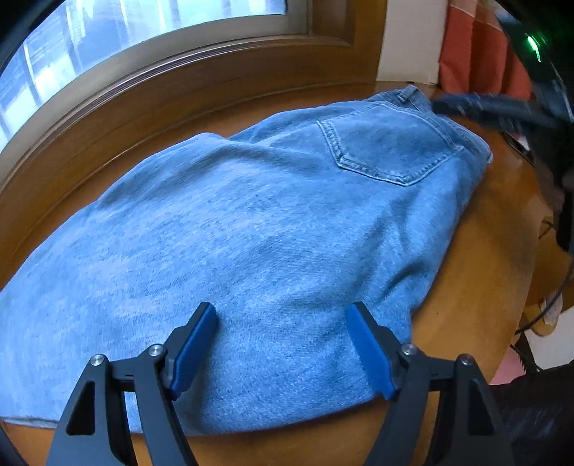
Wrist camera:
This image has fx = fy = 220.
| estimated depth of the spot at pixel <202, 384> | 96 mm |
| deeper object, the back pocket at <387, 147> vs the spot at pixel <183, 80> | the spot at pixel <183, 80> |
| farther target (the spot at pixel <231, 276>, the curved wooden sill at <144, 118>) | the curved wooden sill at <144, 118> |
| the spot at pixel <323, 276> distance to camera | 124 mm |
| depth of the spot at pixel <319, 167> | 168 mm |
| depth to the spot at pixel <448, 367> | 62 mm |
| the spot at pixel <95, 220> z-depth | 149 mm |
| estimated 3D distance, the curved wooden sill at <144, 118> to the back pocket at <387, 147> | 292 mm |
